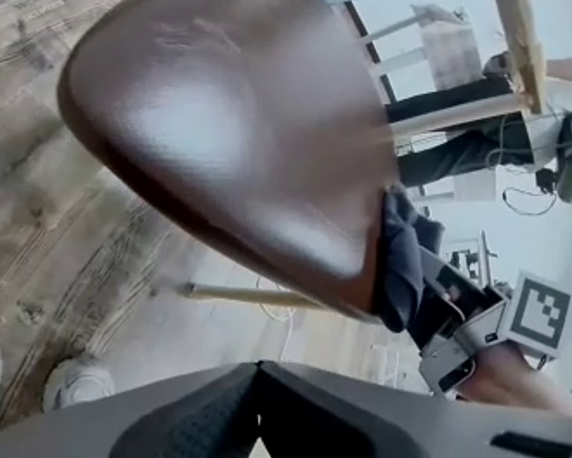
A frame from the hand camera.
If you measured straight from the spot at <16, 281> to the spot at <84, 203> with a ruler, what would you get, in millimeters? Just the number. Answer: 173
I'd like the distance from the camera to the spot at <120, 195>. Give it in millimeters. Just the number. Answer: 434
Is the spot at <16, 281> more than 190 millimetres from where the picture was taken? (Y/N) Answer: Y
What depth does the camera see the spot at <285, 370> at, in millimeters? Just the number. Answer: 95
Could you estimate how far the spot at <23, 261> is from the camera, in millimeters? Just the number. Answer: 285
